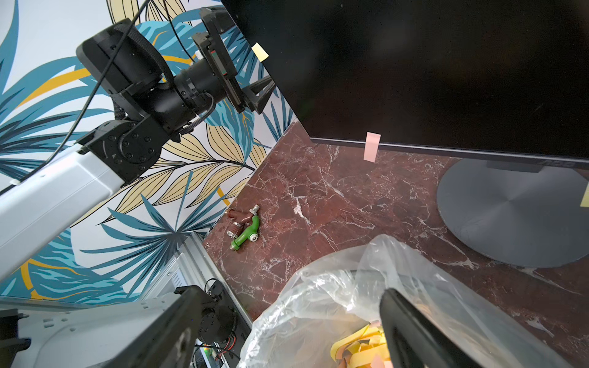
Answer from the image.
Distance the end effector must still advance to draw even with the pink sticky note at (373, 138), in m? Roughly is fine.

0.25 m

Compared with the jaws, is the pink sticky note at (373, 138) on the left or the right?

right

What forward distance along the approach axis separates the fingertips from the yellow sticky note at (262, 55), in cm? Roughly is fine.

24 cm

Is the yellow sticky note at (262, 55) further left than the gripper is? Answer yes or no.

yes

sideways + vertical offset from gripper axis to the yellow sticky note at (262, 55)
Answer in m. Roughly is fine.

0.04 m left, 0.10 m up

